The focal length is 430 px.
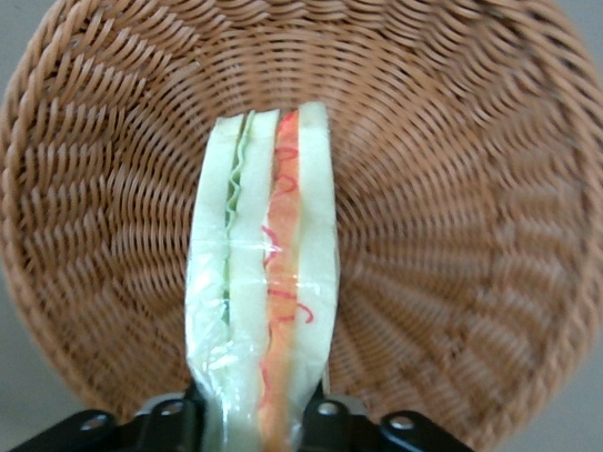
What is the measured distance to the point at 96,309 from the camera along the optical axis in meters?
0.244

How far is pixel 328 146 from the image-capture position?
0.158 meters

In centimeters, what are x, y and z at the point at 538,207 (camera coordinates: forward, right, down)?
(20.9, 11.4, -0.9)

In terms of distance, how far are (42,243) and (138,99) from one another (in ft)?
0.296

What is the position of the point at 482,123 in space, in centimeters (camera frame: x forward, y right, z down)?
(21.7, 9.0, -5.1)

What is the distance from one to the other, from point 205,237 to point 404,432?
0.270 ft

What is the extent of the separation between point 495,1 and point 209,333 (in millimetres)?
159

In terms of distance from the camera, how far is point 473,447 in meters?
0.219

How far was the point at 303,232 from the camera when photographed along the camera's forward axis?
0.461 feet

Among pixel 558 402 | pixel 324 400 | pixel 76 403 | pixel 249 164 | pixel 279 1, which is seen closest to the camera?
pixel 324 400

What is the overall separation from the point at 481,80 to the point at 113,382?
0.249 meters

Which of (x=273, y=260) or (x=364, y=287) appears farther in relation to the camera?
(x=364, y=287)

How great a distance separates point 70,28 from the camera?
17.8 centimetres

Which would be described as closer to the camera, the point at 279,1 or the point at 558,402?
the point at 279,1

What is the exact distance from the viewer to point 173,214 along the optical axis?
24.2 cm

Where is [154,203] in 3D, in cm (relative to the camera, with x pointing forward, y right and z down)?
(23.9, -8.2, -1.2)

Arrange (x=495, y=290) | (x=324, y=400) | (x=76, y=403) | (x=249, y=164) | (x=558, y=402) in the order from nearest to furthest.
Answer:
(x=324, y=400) < (x=249, y=164) < (x=495, y=290) < (x=558, y=402) < (x=76, y=403)

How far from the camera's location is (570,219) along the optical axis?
19.6cm

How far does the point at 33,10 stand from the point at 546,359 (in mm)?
318

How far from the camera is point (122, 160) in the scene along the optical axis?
0.784 ft

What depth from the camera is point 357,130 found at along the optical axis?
224 millimetres

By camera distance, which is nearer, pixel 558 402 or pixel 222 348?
pixel 222 348

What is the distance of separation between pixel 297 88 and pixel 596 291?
0.169m
